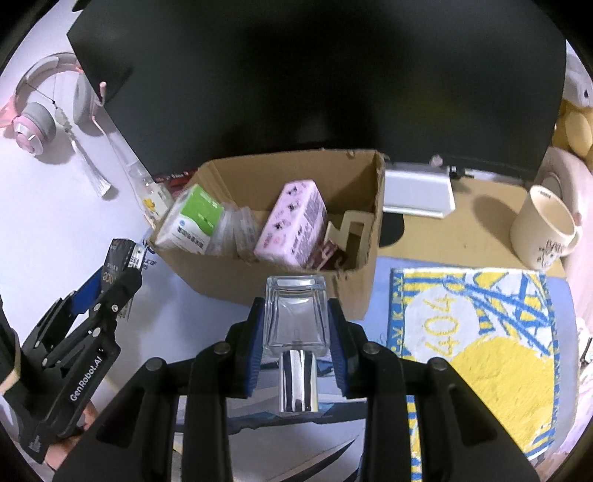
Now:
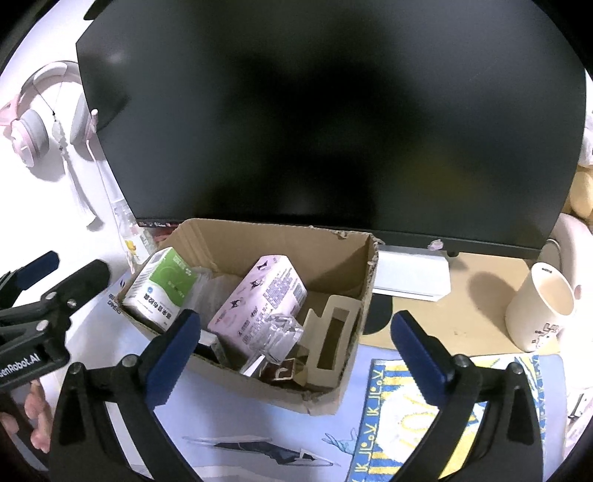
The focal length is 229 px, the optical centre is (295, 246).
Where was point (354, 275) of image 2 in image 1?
[366, 192]
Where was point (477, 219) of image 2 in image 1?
[470, 137]
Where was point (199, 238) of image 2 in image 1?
[218, 178]
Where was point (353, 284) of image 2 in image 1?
[366, 201]
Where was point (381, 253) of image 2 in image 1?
[387, 171]
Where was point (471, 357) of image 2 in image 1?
[482, 269]
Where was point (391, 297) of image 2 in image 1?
[402, 215]
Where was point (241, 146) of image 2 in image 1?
[252, 87]
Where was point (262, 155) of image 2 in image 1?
[272, 92]
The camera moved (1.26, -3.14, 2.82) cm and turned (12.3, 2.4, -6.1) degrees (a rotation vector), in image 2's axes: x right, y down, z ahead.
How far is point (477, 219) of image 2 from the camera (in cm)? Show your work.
Match in image 1: (470, 137)
Lens distortion: too large to triangulate
Depth by eye ≈ 17.3 cm
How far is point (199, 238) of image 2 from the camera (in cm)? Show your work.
Match in image 1: (218, 178)
Lens distortion: too large to triangulate
Depth by eye ≈ 29.4 cm
